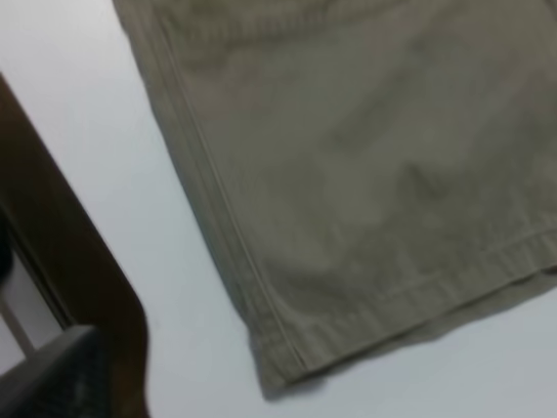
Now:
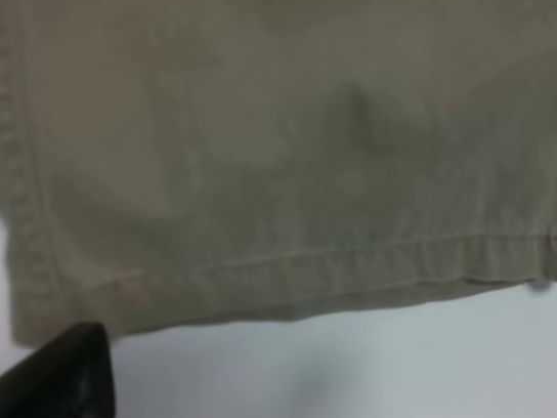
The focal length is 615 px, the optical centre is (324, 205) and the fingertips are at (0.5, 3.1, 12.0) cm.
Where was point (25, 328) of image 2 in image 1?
[272, 371]
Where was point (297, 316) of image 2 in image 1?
[438, 332]
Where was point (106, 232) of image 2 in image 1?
[301, 288]
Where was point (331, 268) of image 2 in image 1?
[444, 286]
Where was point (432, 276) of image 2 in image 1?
[517, 274]
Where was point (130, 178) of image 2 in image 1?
[304, 249]
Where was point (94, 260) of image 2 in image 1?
[300, 310]
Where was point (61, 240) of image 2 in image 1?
[279, 300]
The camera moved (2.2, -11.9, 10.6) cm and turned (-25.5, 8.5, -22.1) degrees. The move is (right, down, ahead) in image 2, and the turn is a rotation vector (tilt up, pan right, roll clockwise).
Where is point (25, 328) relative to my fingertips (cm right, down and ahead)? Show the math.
In image 1: (272, 371)
Lens distortion: small
With the camera's turn undone = (272, 371) rotated by (25.5, -8.5, 22.1) degrees = (173, 48)
Shift in y = 48 - 328 = -280 px
Pixels from centre = 48 - 205 = -157 px
Depth = (focal length * move down - pixels from centre * move ahead) / shift = (615 * (-11.9) - (-157) * 10.6) / (-280) = (-7318.5 - (-1664.2)) / (-280) = -5654.3 / (-280) = 20.2 cm
Right of the camera = (x - centre x) * depth / focal length = (25 - 324) * 20.2 / 615 = -9.8 cm
Down from the camera = (y - centre y) * depth / focal length = (328 - 205) * 20.2 / 615 = 4.0 cm
From the fingertips = (right, down, depth) - fingertips = (-9.8, 4.0, 20.2) - (0.5, 3.1, 12.0) = (-10.3, 0.9, 8.2) cm
If I closed now, would that point be between the fingertips? no
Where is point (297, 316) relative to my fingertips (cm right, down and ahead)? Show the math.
In image 1: (438, 332)
Lens distortion: small
With the camera's turn undone = (438, 332) rotated by (25.5, -8.5, 22.1) degrees = (344, 76)
Shift in y = 76 - 316 = -240 px
Pixels from centre = 76 - 205 = -129 px
Depth = (focal length * move down - pixels from centre * move ahead) / shift = (615 * (-11.9) - (-129) * 10.6) / (-240) = (-7318.5 - (-1367.4)) / (-240) = -5951.1 / (-240) = 24.8 cm
Right of the camera = (x - centre x) * depth / focal length = (297 - 324) * 24.8 / 615 = -1.1 cm
Down from the camera = (y - centre y) * depth / focal length = (316 - 205) * 24.8 / 615 = 4.5 cm
From the fingertips = (right, down, depth) - fingertips = (-1.1, 4.5, 24.8) - (0.5, 3.1, 12.0) = (-1.6, 1.4, 12.8) cm
If I closed now, would that point be between the fingertips? no
